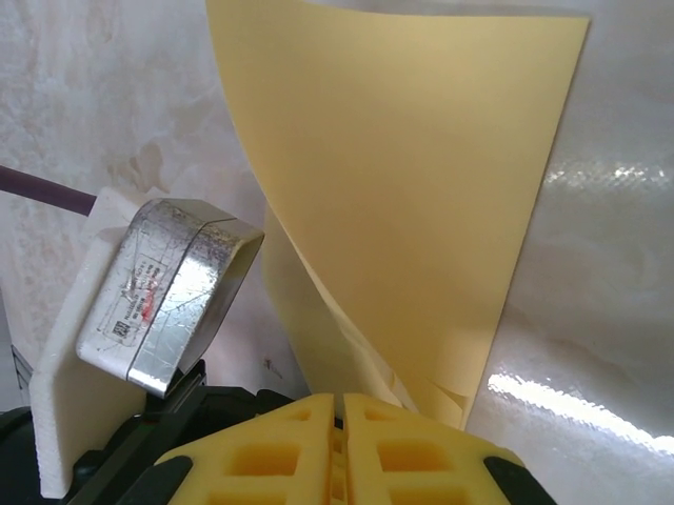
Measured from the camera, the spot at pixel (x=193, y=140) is 0.19 meters away.
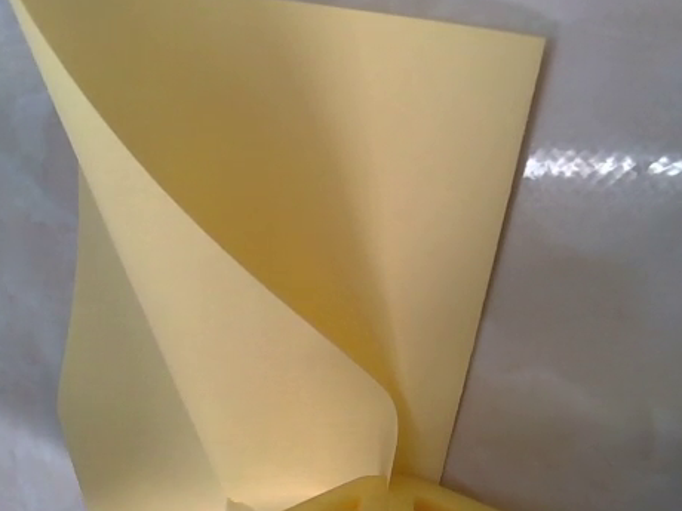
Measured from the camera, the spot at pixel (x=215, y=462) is 0.11 meters away.
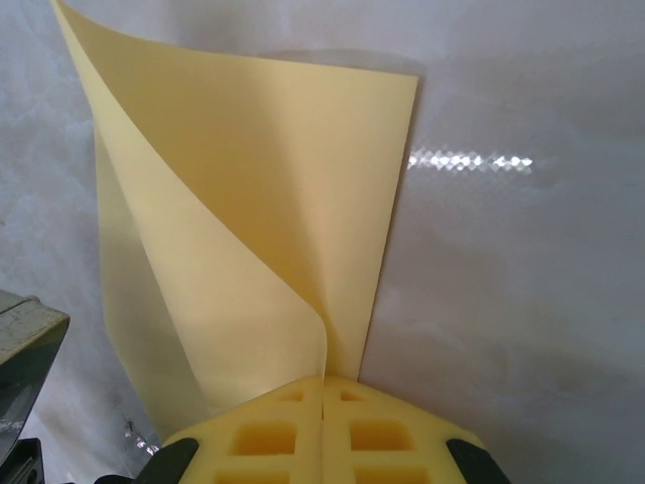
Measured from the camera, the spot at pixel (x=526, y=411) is 0.07 meters away.
